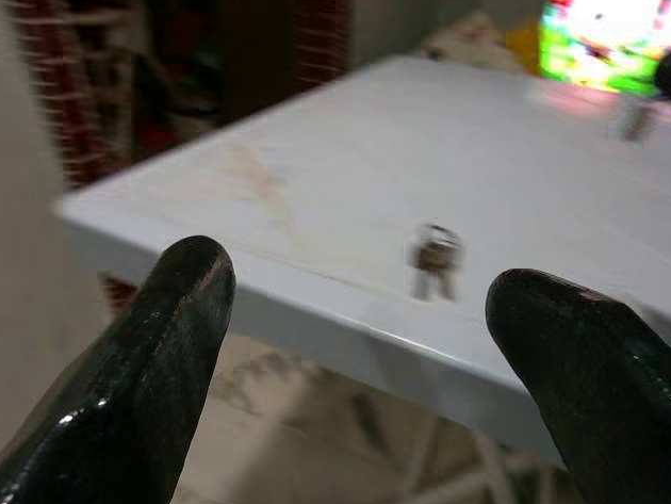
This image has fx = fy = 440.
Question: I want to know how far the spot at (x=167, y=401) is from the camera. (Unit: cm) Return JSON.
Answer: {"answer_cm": 6.7}

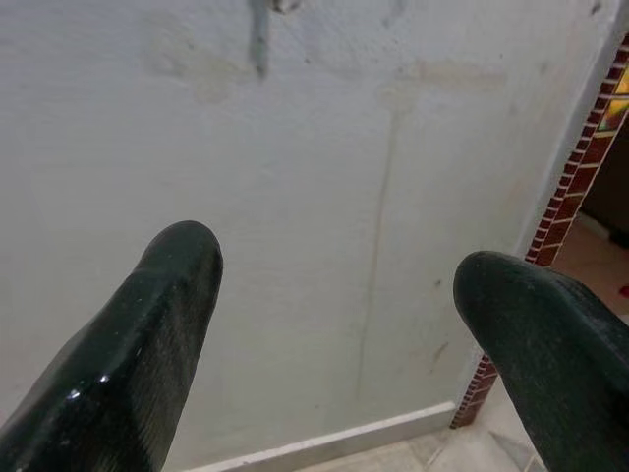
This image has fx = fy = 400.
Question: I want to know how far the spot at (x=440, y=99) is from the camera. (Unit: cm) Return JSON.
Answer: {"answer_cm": 46.4}

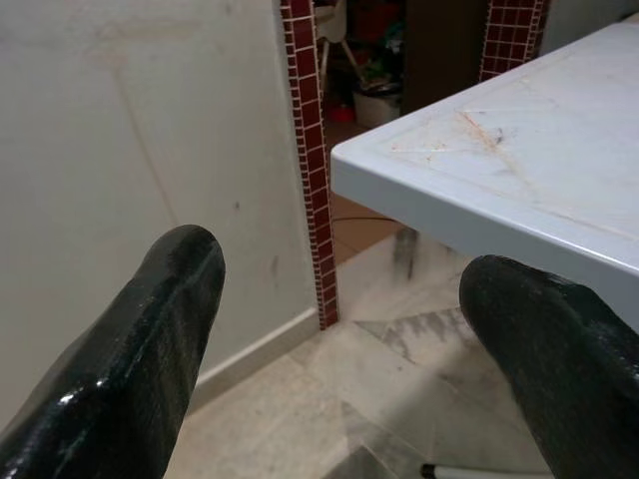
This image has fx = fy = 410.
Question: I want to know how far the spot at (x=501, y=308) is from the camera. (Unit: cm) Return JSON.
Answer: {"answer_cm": 8.8}

